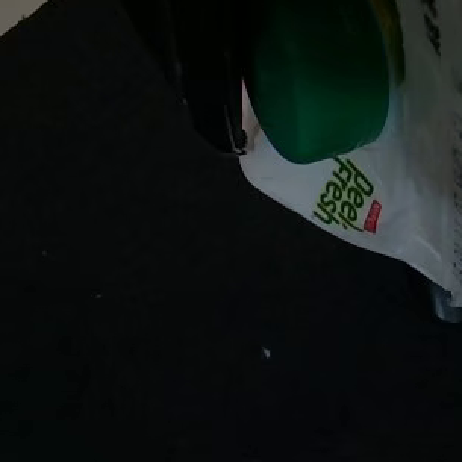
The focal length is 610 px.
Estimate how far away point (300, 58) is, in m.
0.077
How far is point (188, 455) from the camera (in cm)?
54.7
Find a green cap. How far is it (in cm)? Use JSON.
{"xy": [315, 73], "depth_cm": 7.8}
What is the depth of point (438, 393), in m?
0.528
